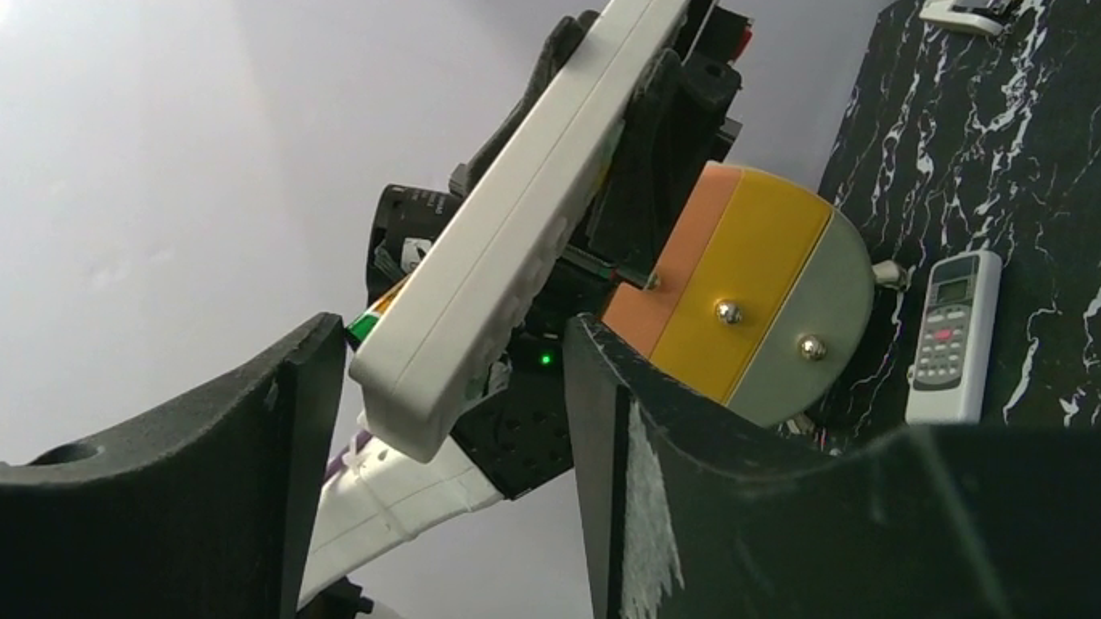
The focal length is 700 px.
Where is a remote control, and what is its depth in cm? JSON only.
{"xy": [947, 375], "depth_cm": 48.0}
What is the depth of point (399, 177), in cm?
79.0
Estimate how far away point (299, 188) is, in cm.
78.2
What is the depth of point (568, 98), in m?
0.169
